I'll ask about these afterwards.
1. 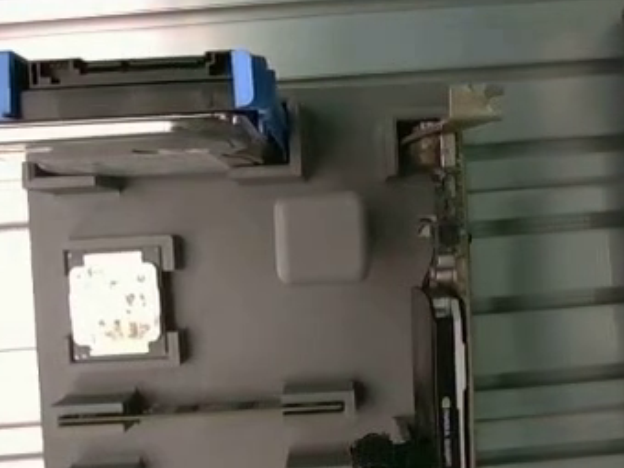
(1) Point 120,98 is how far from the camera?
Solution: about 219 mm
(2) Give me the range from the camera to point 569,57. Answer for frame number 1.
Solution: about 363 mm
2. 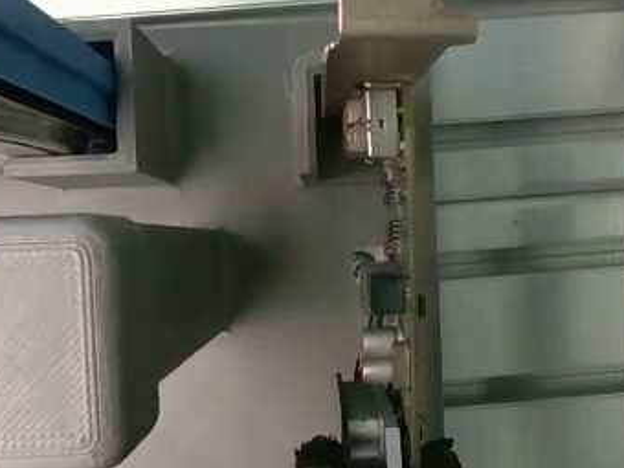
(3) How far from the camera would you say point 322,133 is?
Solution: about 191 mm
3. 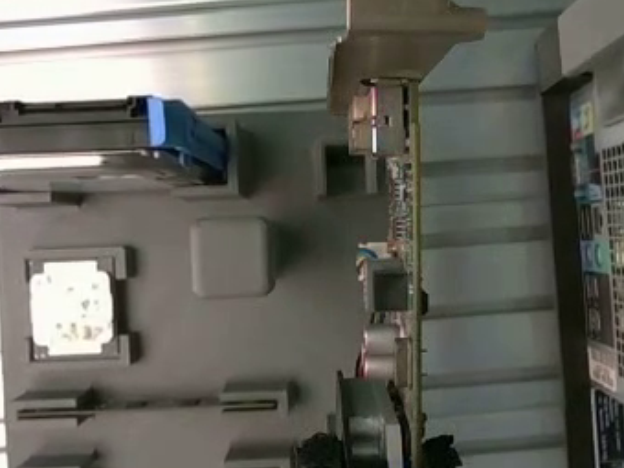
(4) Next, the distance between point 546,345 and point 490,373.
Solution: about 35 mm
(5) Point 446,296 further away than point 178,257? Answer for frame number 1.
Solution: no
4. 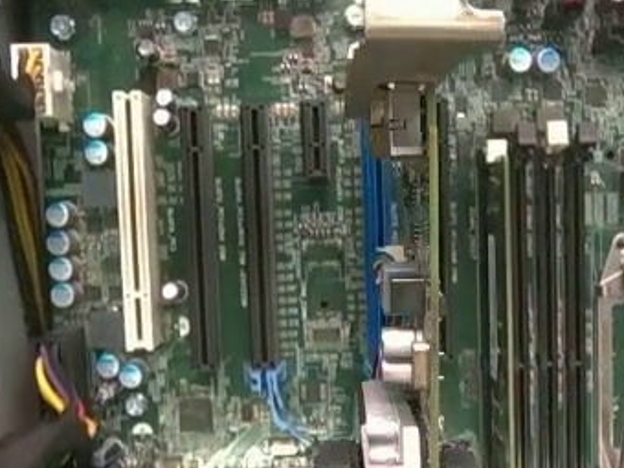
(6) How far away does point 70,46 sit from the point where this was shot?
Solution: about 254 mm
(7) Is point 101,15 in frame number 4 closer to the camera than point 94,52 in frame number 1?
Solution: yes
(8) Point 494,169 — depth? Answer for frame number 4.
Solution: about 232 mm
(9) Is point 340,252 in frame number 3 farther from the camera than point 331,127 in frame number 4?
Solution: yes
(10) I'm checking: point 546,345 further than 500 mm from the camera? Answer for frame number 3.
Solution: no
